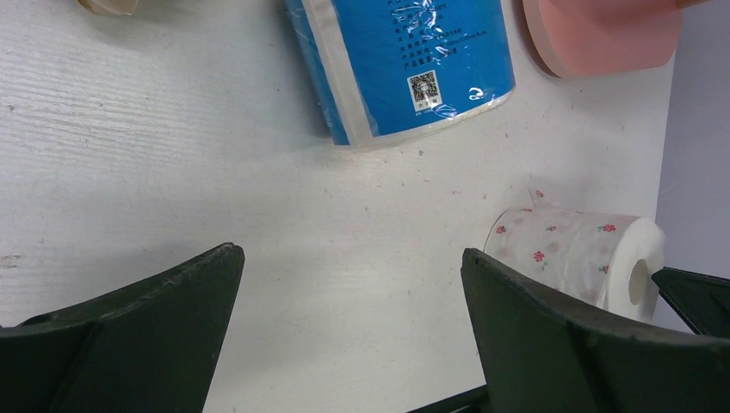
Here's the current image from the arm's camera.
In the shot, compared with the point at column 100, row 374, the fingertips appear higher.
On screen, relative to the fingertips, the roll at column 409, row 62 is higher.
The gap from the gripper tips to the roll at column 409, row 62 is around 88 millimeters.
